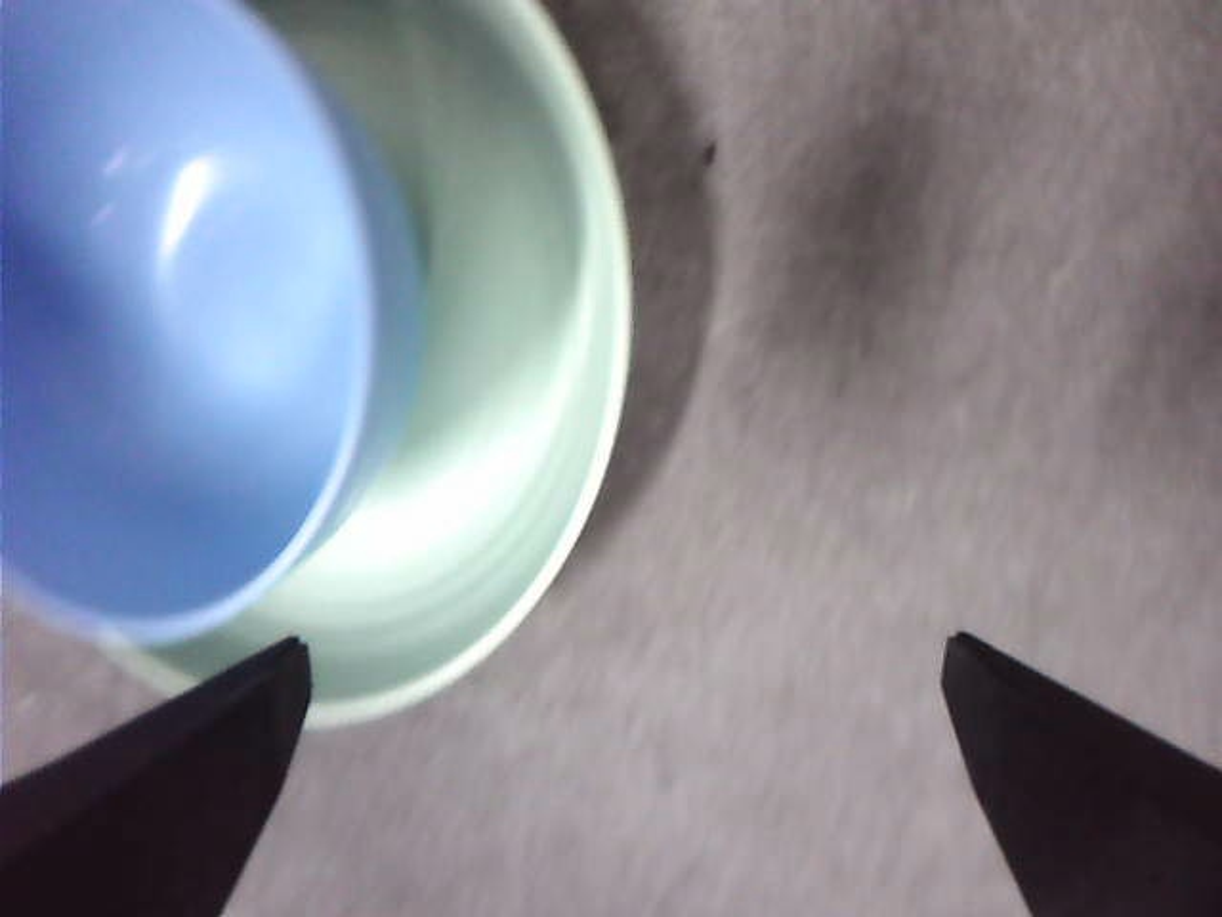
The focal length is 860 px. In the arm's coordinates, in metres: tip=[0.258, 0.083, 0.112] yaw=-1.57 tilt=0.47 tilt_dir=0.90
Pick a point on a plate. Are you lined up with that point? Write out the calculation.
Plate: pixel (518, 383)
Going straight down, the gripper lands at: (761, 554)
Gap right in the image ≈ -0.060 m
Gap up in the image ≈ 0.039 m
Image right, in the arm's axes = (cos(yaw), sin(yaw)) = (cos(-1.57), sin(-1.57)) = (0.001, -1.000)
Image up, in the arm's axes = (-sin(yaw), cos(yaw)) = (1.000, 0.001)
Move = gap right × image right + gap up × image up = -0.060 × (0.001, -1.000) + 0.039 × (1.000, 0.001) = (0.039, 0.060) m
New position = tip + move = (0.258, 0.083) + (0.039, 0.060) = (0.297, 0.143) m
Length of the move = √(0.039² + 0.060²) = 0.072 m
Lined up (within 0.02 m)? 0.072 ≥ 0.02, so no
